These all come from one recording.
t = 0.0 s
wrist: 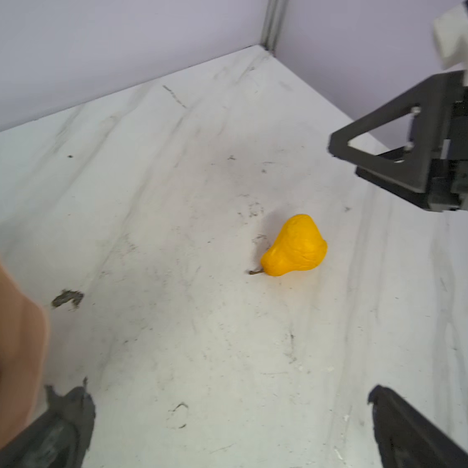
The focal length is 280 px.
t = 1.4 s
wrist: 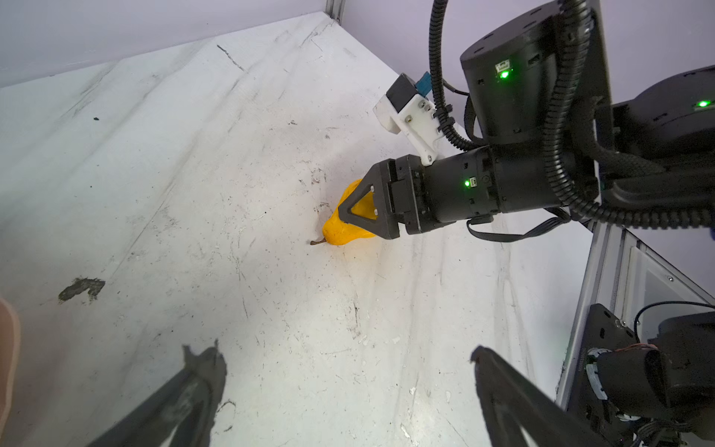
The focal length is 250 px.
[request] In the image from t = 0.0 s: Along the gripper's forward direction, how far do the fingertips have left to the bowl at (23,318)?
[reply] 141 millimeters.
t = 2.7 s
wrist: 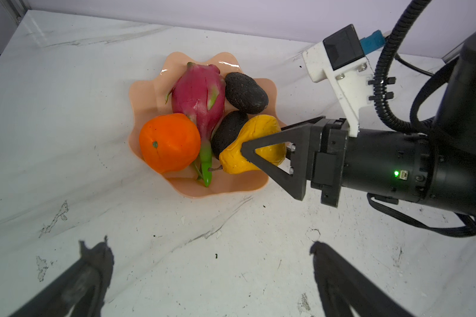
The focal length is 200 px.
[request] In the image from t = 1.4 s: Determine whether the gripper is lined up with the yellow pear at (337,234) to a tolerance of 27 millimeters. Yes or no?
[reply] No.
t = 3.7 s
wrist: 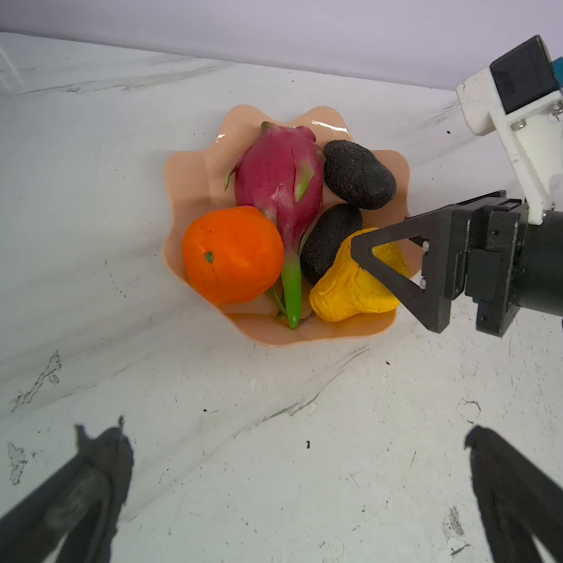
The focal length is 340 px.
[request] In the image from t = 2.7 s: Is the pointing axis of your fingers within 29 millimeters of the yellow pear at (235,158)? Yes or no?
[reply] No.
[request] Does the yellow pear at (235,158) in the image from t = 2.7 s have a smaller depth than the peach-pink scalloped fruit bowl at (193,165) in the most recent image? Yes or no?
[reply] Yes.
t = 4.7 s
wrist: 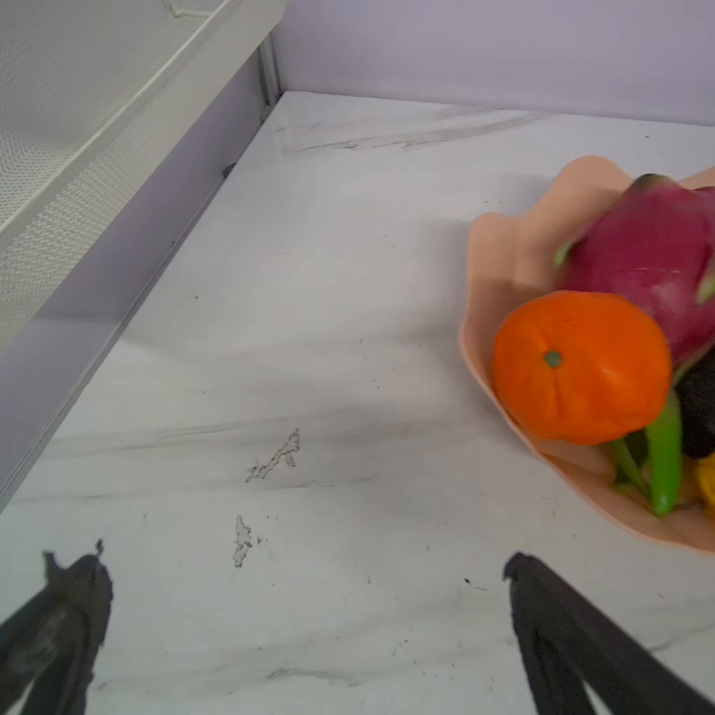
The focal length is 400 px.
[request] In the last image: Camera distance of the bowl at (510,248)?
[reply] 294 millimeters.
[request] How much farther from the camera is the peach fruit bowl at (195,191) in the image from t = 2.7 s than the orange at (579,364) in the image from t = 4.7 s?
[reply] 89 millimeters.
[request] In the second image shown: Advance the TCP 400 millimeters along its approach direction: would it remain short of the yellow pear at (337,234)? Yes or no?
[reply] No.
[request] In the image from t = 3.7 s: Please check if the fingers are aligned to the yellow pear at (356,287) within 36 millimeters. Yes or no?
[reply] No.
